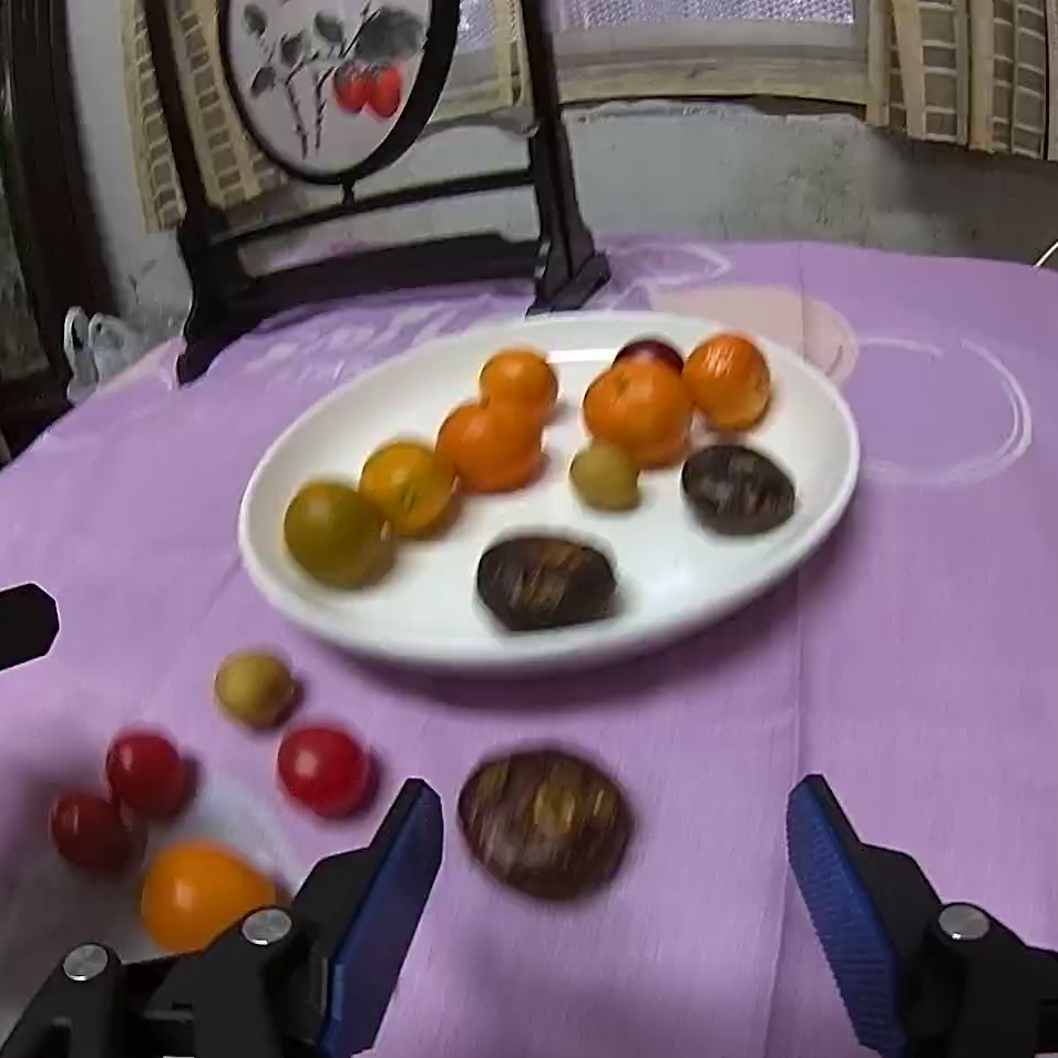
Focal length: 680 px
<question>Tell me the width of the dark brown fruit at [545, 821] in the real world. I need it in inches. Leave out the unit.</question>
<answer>1.7</answer>
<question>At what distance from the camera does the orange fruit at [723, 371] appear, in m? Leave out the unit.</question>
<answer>0.280</answer>
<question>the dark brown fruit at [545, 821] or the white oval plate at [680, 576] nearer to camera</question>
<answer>dark brown fruit</answer>
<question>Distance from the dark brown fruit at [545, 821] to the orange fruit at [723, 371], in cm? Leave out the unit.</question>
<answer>20.7</answer>
